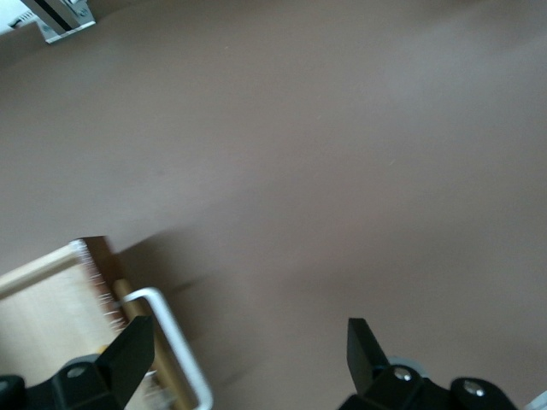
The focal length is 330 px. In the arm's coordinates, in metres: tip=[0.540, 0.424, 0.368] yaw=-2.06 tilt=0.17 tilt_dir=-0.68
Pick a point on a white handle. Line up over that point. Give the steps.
White handle: at (152, 295)
Going straight down, the gripper lands at: (259, 255)
Offset right in the image: about -0.124 m
Offset up in the image: about -0.032 m
Image right, in the arm's axes = (cos(yaw), sin(yaw)) = (cos(-2.06), sin(-2.06)) = (-0.470, -0.883)
Image up, in the arm's axes = (-sin(yaw), cos(yaw)) = (0.883, -0.470)
Move = offset right * image right + offset up * image up = -0.124 * (-0.470, -0.883) + (-0.032) * (0.883, -0.470) = (0.030, 0.125) m
Target = tip + move = (0.540, 0.424) + (0.030, 0.125) = (0.570, 0.549) m
Distance to move = sqrt(0.030^2 + 0.125^2) = 0.129 m
Lined up before moving (within 0.02 m)? 0.129 >= 0.02, so no
